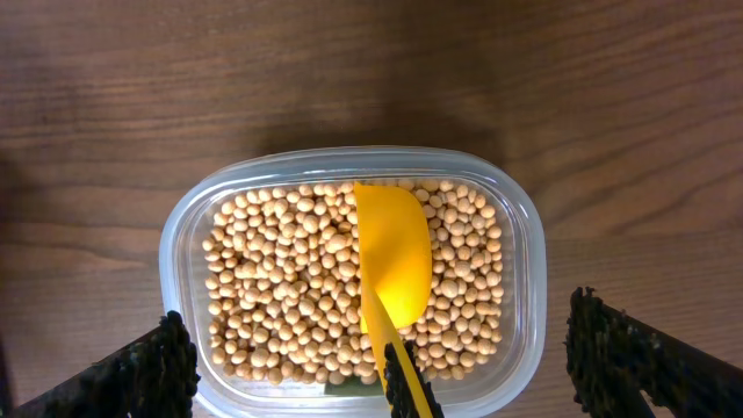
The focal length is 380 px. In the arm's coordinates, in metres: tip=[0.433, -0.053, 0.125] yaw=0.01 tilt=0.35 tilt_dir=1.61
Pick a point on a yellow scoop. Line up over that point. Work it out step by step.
Yellow scoop: pixel (392, 225)
Where the gripper would land: (369, 291)
Error right in the picture ~ 0.008 m
Error up in the picture ~ 0.024 m
Picture right, in the arm's axes = (cos(yaw), sin(yaw)) = (cos(0.01), sin(0.01)) = (1.000, 0.010)
Picture up, in the arm's axes = (-sin(yaw), cos(yaw)) = (-0.010, 1.000)
Move = error right * picture right + error up * picture up = 0.008 * (1.000, 0.010) + 0.024 * (-0.010, 1.000) = (0.008, 0.024) m
Target = tip + move = (0.433, -0.053) + (0.008, 0.024) = (0.441, -0.029) m
Distance to move = sqrt(0.008**2 + 0.024**2) = 0.025 m
Lined up before moving (within 0.02 m)? 0.025 >= 0.02, so no
